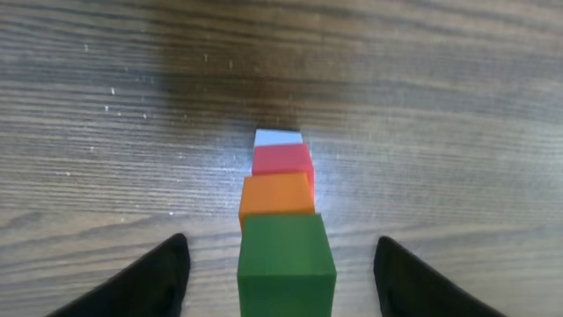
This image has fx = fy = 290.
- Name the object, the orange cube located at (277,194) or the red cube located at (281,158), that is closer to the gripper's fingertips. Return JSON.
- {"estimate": "orange cube"}
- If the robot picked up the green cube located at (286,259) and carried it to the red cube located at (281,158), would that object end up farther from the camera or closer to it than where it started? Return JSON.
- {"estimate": "farther"}
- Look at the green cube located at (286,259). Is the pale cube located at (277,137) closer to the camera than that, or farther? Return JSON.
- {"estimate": "farther"}
